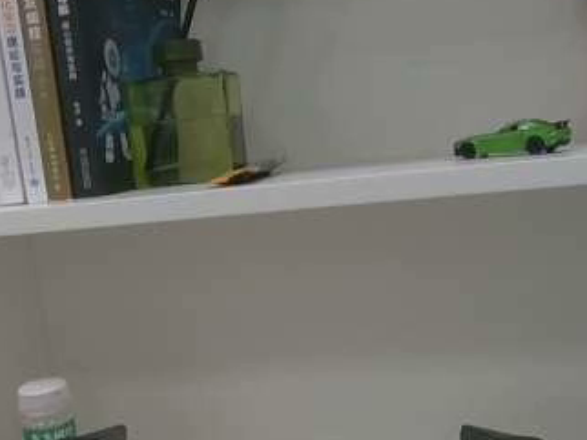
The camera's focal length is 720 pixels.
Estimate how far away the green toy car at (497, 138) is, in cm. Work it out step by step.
True size ~ 8.0 cm
Edges: (454, 142), (570, 134)
Size in pixels = sqrt((570 - 454)**2 + (142 - 134)**2) = 116 px
Distance from the camera = focal length * true size / size in pixels = 720 * 8.0 / 116 = 49.7 cm
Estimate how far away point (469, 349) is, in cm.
71.1
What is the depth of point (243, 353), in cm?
75.0
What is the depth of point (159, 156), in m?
0.598
